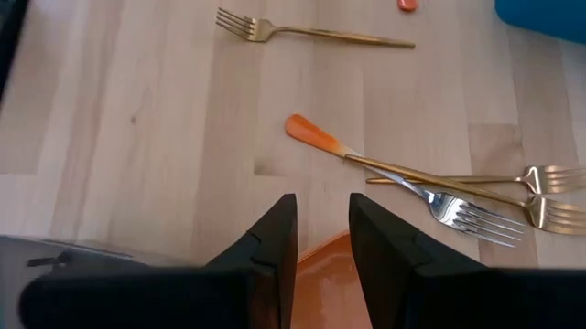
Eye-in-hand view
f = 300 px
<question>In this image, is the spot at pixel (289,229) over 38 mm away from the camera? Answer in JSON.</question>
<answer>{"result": true}</answer>
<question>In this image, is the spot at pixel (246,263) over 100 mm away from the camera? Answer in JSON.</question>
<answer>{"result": false}</answer>
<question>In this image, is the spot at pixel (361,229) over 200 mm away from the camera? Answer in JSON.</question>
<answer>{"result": false}</answer>
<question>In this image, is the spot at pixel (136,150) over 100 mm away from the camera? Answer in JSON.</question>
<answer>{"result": true}</answer>
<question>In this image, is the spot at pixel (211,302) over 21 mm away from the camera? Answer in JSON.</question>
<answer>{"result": true}</answer>
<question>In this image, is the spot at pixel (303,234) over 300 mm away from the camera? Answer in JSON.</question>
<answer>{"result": false}</answer>
